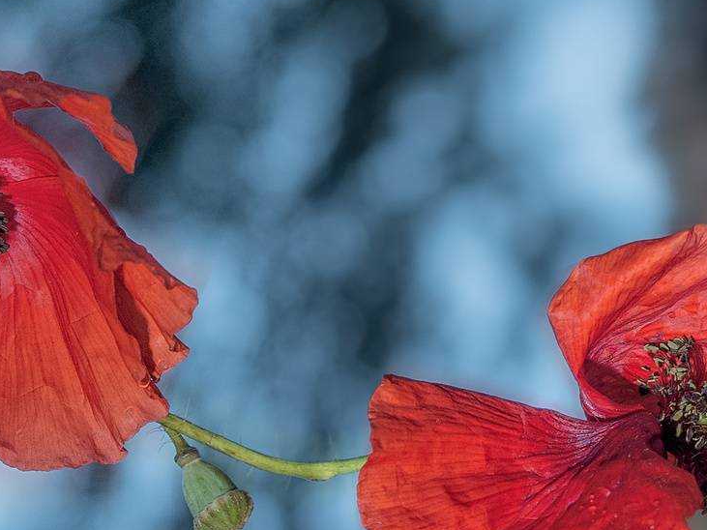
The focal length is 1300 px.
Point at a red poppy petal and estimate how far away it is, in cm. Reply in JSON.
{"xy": [509, 502], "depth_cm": 14.1}
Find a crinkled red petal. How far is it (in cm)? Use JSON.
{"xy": [51, 322], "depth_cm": 15.1}
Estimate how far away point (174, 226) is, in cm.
17.8
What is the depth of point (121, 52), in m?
0.171
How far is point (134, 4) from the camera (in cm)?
17.0
